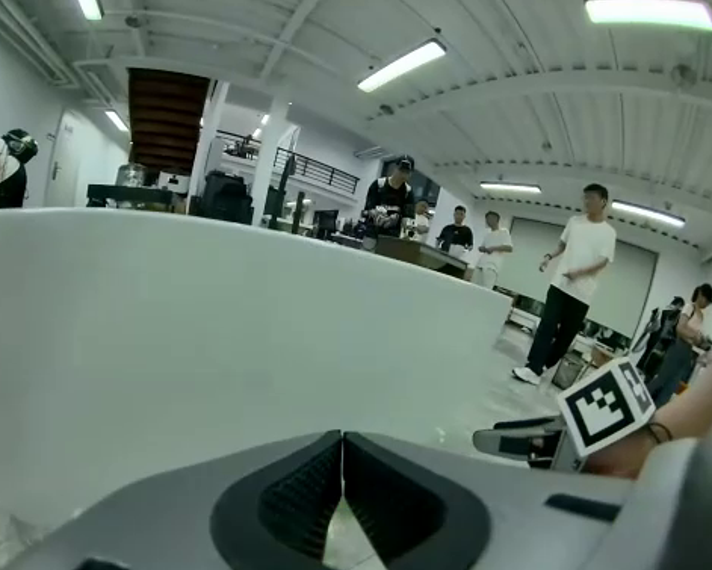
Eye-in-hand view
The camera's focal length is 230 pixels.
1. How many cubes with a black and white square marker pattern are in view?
One
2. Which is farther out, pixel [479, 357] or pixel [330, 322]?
pixel [479, 357]
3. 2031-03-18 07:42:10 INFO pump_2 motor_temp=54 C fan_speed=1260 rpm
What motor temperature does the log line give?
54 C
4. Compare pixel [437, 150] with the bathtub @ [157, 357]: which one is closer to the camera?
the bathtub @ [157, 357]
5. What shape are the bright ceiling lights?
They are long, thin rectangles.
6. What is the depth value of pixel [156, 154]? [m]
3.15m
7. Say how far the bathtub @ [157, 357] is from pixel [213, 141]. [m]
5.13m
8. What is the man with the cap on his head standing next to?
a table
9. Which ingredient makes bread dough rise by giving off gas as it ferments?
yeast
